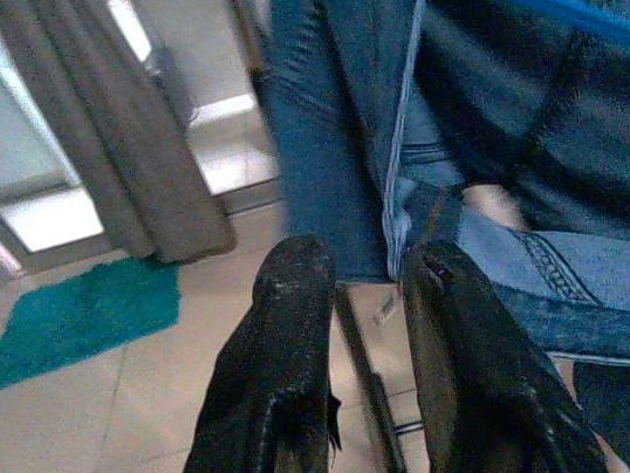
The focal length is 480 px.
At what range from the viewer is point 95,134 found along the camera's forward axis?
1055 mm

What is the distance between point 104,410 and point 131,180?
1.674ft

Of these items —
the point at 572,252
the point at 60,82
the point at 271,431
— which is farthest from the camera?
the point at 60,82

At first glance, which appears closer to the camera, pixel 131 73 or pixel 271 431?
pixel 271 431

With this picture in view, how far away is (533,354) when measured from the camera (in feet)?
0.213

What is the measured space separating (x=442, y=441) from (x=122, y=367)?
1.186 meters

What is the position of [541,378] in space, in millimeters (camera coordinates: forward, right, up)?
(61, 29, -18)

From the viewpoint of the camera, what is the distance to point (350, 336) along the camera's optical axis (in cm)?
57.6

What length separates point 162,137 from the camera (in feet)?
3.496

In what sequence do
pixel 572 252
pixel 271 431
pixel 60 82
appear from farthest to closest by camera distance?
pixel 60 82 > pixel 572 252 > pixel 271 431

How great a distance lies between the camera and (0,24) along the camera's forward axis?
3.072 ft

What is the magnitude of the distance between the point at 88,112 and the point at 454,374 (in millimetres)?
1130

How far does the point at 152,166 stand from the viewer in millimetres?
1101

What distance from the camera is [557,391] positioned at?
60 mm

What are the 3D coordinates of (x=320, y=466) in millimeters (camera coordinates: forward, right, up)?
(75, 1, -36)

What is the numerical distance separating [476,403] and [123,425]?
43.29 inches

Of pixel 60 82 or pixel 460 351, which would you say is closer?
pixel 460 351

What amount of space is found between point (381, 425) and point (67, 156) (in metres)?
0.891

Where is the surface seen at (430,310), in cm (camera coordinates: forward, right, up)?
(8.0, 1.9, -1.2)

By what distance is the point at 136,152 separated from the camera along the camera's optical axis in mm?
1072

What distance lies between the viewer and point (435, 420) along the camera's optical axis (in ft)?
0.248

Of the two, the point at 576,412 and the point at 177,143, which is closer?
the point at 576,412
